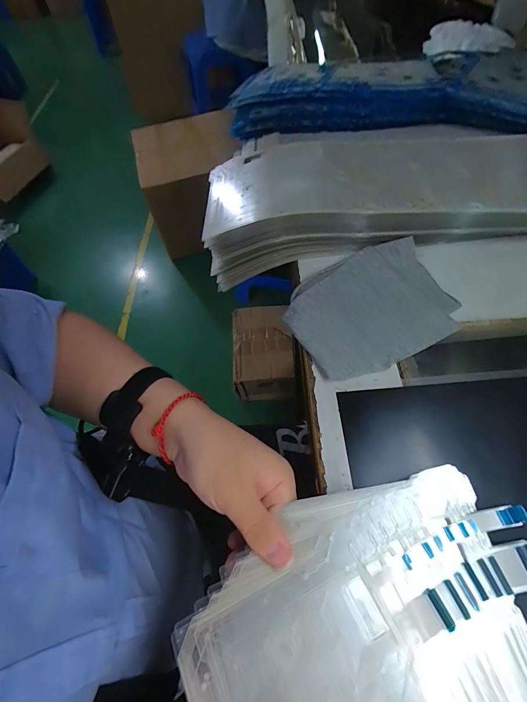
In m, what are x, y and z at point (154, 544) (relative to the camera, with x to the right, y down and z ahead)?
(-0.110, 0.194, 0.329)

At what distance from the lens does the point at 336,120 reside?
48.6 cm

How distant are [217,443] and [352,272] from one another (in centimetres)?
23.1

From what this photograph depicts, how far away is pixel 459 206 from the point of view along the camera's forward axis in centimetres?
33.1

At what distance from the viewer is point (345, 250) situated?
0.374 meters

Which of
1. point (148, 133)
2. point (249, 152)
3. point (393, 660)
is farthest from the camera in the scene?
point (148, 133)

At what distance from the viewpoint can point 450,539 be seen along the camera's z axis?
21.4 centimetres

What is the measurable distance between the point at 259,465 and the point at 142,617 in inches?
7.20

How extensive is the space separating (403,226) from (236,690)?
0.394 m

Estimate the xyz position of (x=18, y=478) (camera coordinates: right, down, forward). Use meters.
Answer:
(-0.157, 0.082, 0.210)

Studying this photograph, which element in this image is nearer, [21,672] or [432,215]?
[21,672]

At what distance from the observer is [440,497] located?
0.747ft

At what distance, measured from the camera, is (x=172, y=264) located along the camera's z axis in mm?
1620

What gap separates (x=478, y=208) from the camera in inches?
12.85

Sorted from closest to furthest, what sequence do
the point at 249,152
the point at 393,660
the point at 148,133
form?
the point at 393,660, the point at 249,152, the point at 148,133

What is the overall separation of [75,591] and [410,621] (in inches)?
8.68

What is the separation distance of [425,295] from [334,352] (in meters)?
0.120

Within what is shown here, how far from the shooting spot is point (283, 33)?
830 mm

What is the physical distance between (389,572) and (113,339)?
0.993 feet

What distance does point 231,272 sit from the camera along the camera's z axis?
1.330 feet

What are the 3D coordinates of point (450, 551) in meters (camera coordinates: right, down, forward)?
(0.121, 0.129, 0.211)

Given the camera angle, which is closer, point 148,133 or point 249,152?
point 249,152

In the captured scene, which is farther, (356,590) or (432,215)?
(432,215)
